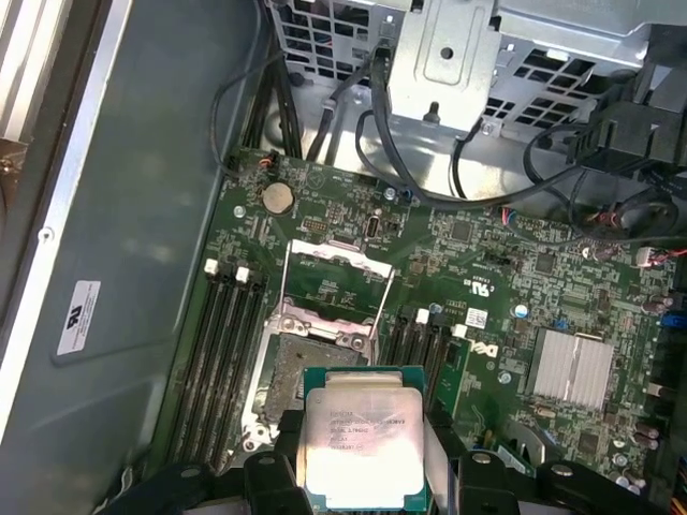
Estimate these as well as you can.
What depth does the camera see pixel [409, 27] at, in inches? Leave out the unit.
8.2
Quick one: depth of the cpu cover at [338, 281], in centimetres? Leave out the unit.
28.0
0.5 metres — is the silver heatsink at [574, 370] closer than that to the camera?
Yes
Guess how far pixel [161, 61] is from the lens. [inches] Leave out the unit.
6.8
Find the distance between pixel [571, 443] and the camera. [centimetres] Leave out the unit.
27.0
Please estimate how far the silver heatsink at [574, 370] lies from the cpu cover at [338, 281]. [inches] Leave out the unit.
6.2
